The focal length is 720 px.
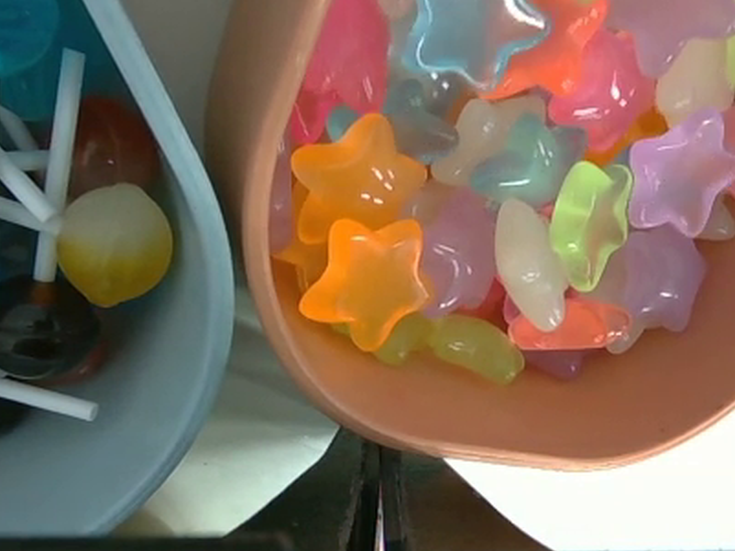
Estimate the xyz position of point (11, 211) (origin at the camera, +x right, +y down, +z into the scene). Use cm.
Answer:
(-4.3, -0.8, 8.9)

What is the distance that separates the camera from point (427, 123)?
0.106m

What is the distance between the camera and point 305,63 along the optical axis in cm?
7.3

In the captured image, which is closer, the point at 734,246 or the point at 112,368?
the point at 112,368

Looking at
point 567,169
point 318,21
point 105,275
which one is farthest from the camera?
point 567,169

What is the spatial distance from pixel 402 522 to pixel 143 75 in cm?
5.5

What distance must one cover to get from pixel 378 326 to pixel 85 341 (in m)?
0.041

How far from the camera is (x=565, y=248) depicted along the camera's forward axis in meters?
0.116

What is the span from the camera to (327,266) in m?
0.105

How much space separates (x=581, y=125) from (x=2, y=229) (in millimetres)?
83

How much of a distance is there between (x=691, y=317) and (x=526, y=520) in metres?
0.083

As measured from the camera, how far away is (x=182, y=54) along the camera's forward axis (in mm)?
111

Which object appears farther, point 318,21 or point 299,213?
point 299,213

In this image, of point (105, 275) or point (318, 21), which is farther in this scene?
point (105, 275)

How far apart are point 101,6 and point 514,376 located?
0.084 metres

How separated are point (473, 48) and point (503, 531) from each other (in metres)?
0.065

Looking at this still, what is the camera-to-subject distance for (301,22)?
0.071 m

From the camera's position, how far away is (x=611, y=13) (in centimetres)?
10.7

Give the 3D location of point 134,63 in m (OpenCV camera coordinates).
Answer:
(-0.022, -0.020, 0.070)

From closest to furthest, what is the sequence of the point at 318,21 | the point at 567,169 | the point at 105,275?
the point at 318,21 → the point at 105,275 → the point at 567,169

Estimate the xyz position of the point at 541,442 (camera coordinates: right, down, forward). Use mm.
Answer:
(28, 26, 111)

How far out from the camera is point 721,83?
4.50 inches

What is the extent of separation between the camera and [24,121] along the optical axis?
0.097 metres
